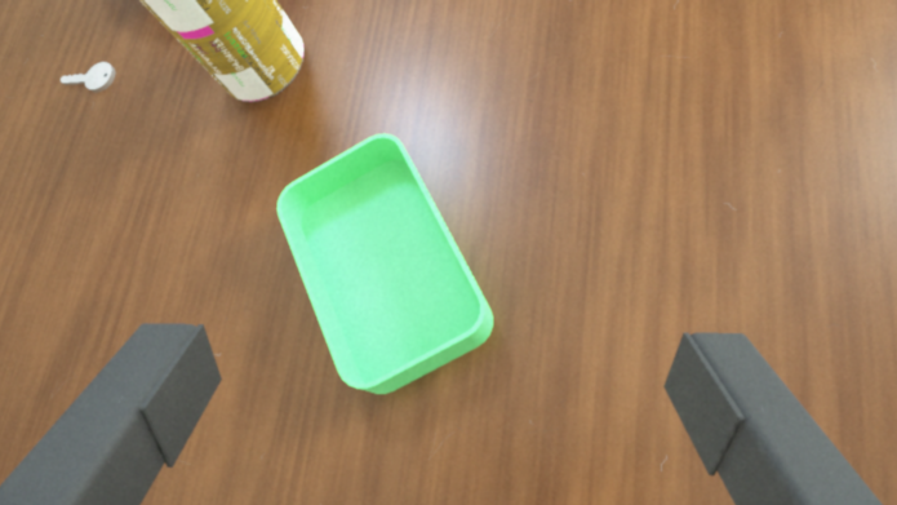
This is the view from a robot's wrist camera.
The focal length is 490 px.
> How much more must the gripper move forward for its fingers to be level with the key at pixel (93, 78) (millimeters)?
Around 346 millimeters.
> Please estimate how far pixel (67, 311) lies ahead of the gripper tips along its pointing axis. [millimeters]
Around 193 millimeters.
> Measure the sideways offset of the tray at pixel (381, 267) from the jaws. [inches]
Left: 1.5 inches.
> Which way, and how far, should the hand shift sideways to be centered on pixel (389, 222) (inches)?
Left: 1.4 inches.
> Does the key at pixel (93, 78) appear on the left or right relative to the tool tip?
Left.
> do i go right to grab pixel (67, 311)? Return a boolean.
False
